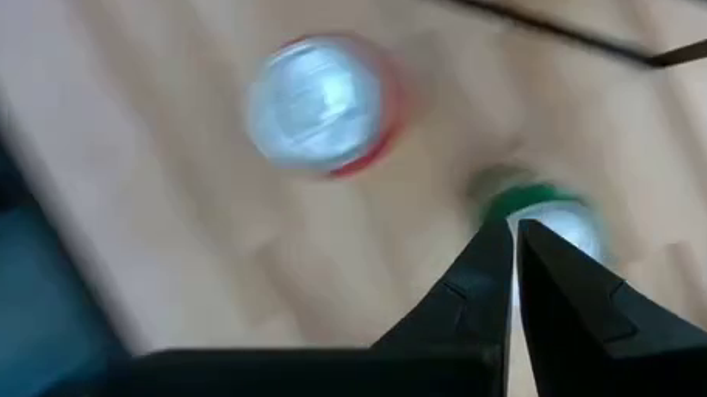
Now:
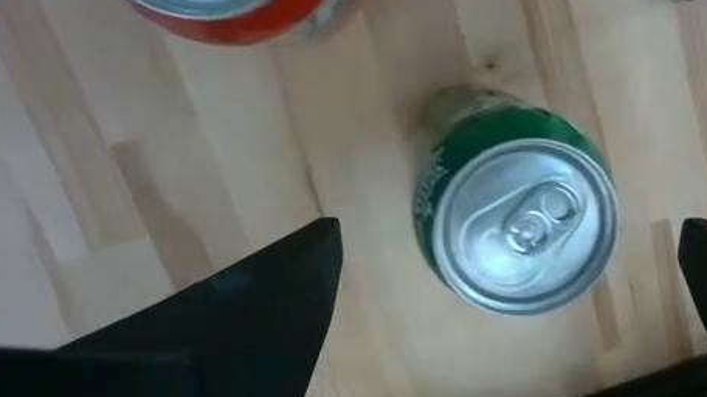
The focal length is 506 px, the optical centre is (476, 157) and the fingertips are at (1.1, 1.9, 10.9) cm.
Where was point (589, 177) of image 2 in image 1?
[587, 221]
